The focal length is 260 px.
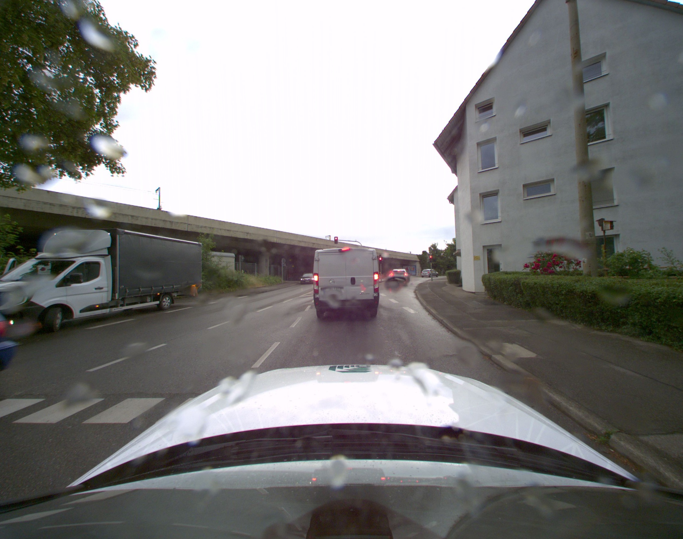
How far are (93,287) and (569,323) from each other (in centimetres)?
1361

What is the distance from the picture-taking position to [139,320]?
8.87m

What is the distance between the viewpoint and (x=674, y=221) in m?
9.40

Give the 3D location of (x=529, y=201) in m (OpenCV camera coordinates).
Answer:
(8.63, -3.10, 12.01)

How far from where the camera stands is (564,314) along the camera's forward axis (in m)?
6.40

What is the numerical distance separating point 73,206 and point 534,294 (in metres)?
31.6

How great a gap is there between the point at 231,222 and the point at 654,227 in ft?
111

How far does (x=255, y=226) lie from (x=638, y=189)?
33.6 meters

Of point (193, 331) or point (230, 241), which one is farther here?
point (230, 241)

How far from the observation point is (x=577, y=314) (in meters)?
5.83

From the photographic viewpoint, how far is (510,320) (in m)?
6.47

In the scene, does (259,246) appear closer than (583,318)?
No

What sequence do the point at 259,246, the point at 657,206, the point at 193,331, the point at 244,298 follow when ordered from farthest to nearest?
the point at 259,246 > the point at 244,298 > the point at 657,206 > the point at 193,331

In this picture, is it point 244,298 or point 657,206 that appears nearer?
point 657,206

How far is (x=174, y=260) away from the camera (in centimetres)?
1186

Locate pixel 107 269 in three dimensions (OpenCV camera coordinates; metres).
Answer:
(-8.30, 0.04, 8.88)

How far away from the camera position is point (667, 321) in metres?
4.01

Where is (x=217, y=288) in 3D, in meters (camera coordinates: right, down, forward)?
(-9.59, 1.52, 19.05)

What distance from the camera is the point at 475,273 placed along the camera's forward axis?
43.6 feet

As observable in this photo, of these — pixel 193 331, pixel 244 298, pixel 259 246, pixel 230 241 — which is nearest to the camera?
pixel 193 331

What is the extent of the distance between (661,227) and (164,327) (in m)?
17.5

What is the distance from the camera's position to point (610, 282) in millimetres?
5086

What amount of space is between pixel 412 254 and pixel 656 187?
196ft
